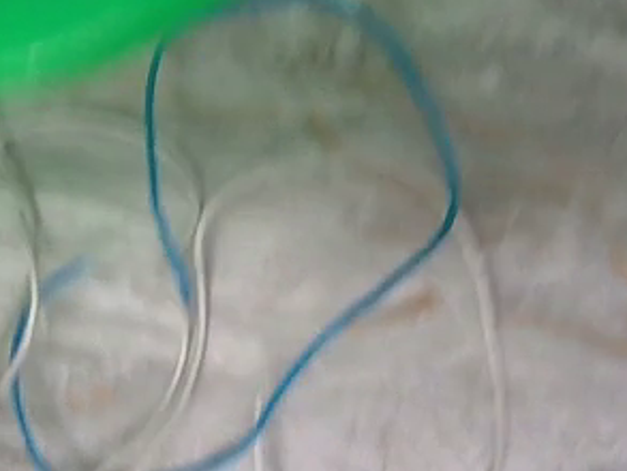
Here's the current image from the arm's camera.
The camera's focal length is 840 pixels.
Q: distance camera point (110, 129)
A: ~20.3 centimeters
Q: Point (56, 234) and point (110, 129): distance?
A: ~3.0 centimeters
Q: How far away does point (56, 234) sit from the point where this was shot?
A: ~20.7 centimeters
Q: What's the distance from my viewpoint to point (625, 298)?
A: ~18.3 centimeters
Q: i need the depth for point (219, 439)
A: ~20.2 centimeters
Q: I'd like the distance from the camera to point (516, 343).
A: ~18.8 centimeters
